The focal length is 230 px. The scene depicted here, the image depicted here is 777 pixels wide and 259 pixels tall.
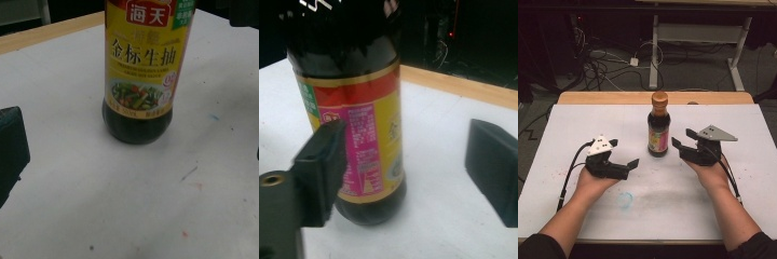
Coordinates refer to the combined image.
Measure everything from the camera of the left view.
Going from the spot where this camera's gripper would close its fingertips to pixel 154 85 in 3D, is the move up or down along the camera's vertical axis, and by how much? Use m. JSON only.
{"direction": "up", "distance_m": 0.038}

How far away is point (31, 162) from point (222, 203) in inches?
6.19

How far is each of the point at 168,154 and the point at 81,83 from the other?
0.468ft

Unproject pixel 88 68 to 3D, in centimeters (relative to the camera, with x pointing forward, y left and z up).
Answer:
(31.0, 5.4, 8.1)

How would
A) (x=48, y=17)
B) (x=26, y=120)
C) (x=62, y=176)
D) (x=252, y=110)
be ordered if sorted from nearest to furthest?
(x=62, y=176) → (x=26, y=120) → (x=252, y=110) → (x=48, y=17)

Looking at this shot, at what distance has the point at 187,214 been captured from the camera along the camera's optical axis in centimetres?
17.0

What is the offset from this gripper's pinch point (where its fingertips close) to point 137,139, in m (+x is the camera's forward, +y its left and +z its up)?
(0.092, 0.004, -0.003)

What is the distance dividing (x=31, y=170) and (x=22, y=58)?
196mm

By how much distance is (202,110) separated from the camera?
10.27 inches

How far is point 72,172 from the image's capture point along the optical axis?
19.0 cm

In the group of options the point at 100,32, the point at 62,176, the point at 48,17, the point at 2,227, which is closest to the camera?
the point at 2,227

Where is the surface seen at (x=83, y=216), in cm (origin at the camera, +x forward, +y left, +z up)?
(16.4, 3.2, -6.1)

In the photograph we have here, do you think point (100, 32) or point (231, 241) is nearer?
point (231, 241)

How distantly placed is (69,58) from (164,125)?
0.191 meters

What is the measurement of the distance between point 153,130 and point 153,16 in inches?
3.69

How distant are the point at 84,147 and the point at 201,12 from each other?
477 mm

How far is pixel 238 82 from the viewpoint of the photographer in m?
0.311

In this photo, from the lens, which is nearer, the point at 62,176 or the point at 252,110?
the point at 62,176

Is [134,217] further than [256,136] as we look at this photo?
No

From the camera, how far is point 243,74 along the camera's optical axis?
328 mm

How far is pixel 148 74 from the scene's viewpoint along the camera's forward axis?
0.161 m

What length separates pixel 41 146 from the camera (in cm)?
20.8

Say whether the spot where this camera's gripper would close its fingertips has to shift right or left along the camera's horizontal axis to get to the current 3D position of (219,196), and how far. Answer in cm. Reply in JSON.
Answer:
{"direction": "right", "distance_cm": 6.1}

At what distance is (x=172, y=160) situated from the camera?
0.206 meters

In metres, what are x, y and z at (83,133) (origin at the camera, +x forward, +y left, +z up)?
(0.223, 0.044, -0.004)

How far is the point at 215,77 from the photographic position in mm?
318

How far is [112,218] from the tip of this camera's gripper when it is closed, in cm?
8.1
